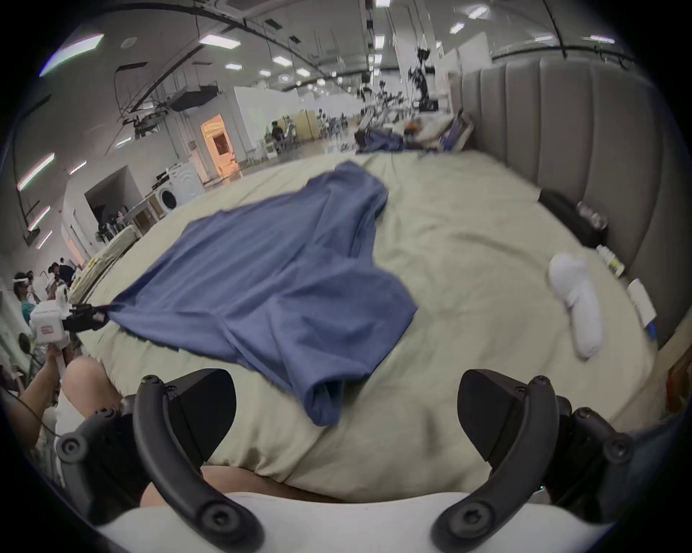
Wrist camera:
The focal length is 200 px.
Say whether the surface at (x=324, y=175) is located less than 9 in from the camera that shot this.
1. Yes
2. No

2. No

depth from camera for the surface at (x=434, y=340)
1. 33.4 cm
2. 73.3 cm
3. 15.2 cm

3. 15.2 cm

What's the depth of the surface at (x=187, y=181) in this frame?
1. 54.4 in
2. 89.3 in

2. 89.3 in

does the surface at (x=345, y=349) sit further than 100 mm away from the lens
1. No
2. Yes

2. Yes

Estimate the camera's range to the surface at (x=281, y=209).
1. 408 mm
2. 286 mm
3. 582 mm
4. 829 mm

1. 408 mm

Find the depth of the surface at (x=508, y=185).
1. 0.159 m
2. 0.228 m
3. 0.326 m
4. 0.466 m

3. 0.326 m

